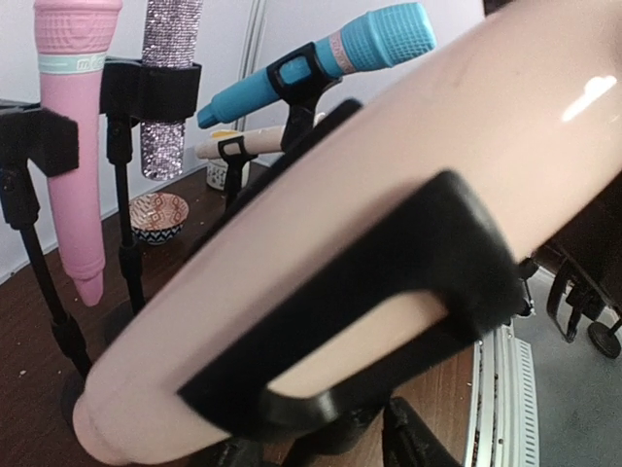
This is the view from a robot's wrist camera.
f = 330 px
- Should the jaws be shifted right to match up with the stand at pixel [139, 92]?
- No.
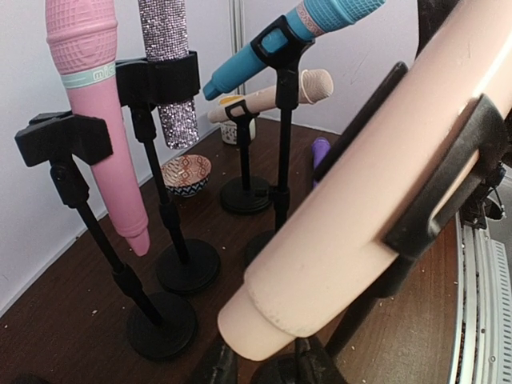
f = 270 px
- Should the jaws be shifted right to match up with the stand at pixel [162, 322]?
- No.
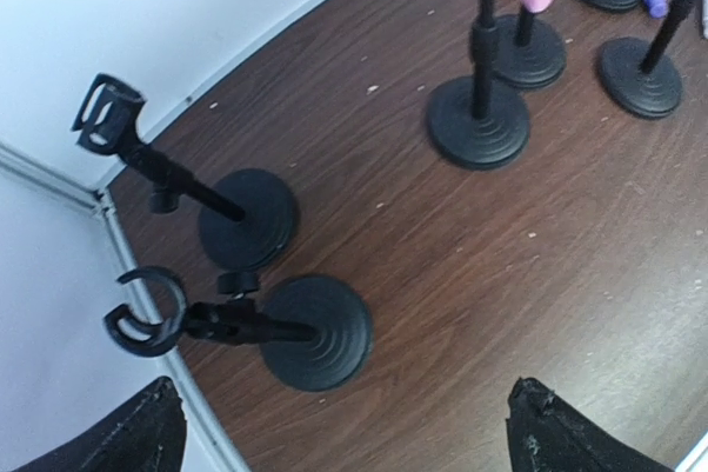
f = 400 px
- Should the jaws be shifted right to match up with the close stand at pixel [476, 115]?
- Yes.
